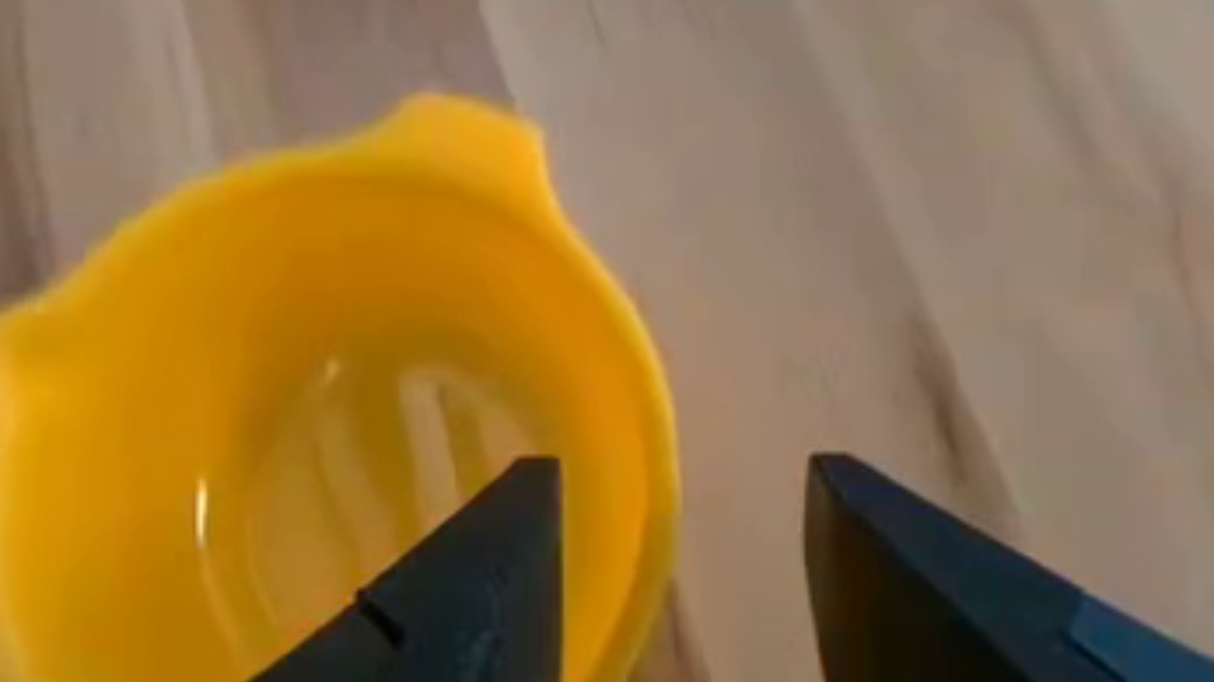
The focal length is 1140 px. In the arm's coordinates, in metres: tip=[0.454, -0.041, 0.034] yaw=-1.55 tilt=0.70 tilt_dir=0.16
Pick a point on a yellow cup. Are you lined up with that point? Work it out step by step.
Yellow cup: pixel (306, 498)
Going straight down, the gripper lands at: (705, 552)
Error right in the picture: about -0.052 m
Error up in the picture: about 0.007 m
Picture right, in the arm's axes = (cos(yaw), sin(yaw)) = (cos(-1.55), sin(-1.55)) = (0.021, -1.000)
Picture up, in the arm's axes = (-sin(yaw), cos(yaw)) = (1.000, 0.021)
Move = error right * picture right + error up * picture up = -0.052 * (0.021, -1.000) + 0.007 * (1.000, 0.021) = (0.006, 0.052) m
Target = tip + move = (0.454, -0.041) + (0.006, 0.052) = (0.460, 0.011) m
Length of the move = sqrt(0.006^2 + 0.052^2) = 0.052 m
Lined up (within 0.02 m)? 0.052 >= 0.02, so no
